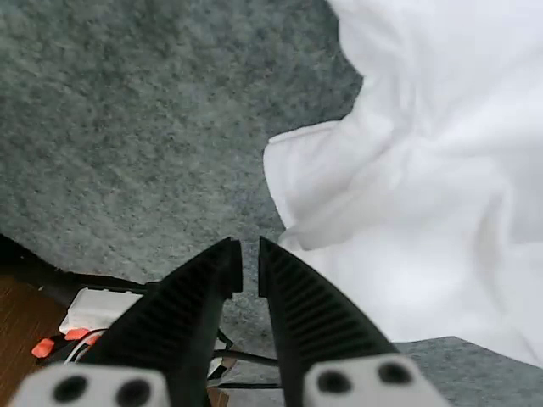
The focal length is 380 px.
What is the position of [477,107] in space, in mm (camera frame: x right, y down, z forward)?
(56, -24, 102)

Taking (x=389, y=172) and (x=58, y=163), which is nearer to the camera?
(x=389, y=172)

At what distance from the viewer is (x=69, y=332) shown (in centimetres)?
23.1

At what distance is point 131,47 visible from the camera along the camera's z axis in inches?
4.53

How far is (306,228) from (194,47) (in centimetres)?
7.7

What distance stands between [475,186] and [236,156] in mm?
79

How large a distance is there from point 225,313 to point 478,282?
0.13 m

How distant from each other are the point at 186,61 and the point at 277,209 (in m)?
0.06

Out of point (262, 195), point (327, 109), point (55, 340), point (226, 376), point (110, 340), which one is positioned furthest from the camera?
point (226, 376)

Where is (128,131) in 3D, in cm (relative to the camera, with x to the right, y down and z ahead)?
(-4.9, -2.4, 13.8)

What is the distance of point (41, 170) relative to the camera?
163 millimetres

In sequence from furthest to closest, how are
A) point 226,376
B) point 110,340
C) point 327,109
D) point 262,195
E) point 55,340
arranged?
point 226,376 > point 55,340 > point 262,195 > point 327,109 > point 110,340

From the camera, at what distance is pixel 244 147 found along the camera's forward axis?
0.438 feet

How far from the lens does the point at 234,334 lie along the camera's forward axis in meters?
0.24

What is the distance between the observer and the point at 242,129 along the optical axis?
0.13 m

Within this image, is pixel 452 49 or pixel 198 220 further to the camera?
pixel 198 220

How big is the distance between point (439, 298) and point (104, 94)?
0.15 m

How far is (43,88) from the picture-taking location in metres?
0.13

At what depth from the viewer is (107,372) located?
74 mm

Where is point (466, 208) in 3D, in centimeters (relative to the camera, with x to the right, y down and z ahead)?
(6.7, 0.3, 13.0)

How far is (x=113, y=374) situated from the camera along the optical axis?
7.4 cm

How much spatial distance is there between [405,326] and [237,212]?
0.09 meters

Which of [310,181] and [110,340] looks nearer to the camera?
[110,340]
